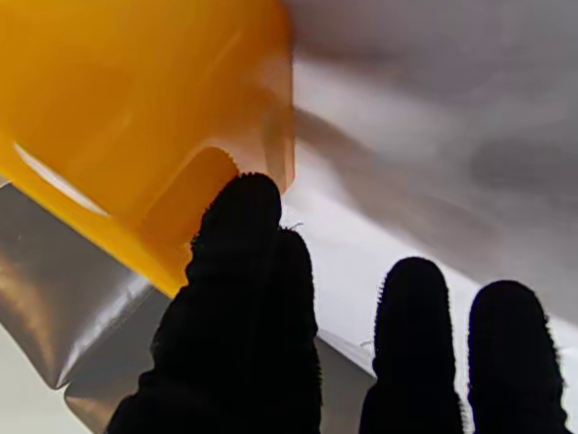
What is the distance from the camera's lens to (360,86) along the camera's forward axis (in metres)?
0.126

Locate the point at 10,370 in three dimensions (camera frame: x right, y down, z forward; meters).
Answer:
(-0.260, 0.142, 0.475)

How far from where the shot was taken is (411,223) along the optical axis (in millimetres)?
167

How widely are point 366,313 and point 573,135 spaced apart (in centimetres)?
20.5

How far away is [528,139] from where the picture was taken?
10.6 cm

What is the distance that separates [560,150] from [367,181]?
66 mm

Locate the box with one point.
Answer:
(42, 47)

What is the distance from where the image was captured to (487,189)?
0.127m

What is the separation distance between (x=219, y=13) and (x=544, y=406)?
3.73 inches

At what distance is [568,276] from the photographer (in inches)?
5.29

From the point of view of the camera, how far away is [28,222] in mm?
568

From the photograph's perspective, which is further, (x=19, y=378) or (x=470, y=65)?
(x=19, y=378)

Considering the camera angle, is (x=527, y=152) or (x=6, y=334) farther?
(x=6, y=334)

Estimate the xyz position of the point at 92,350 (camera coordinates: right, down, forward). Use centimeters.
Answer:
(-18.0, 12.2, 47.5)

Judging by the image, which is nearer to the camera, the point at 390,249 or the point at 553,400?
the point at 553,400

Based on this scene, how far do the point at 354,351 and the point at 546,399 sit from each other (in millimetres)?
307

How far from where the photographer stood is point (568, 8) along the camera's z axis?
0.262ft

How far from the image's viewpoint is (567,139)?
99mm
